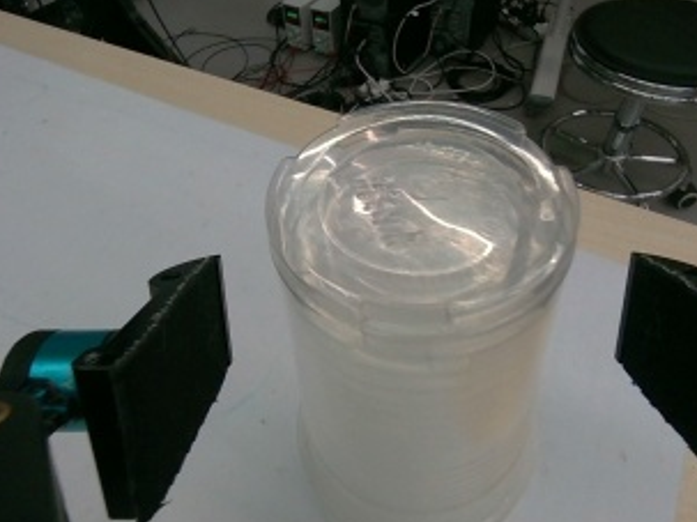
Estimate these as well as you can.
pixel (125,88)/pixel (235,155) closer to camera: Pixel (235,155).
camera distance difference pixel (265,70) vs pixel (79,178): 134 centimetres.
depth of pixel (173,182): 36 centimetres.
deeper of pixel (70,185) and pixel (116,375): Pixel (70,185).
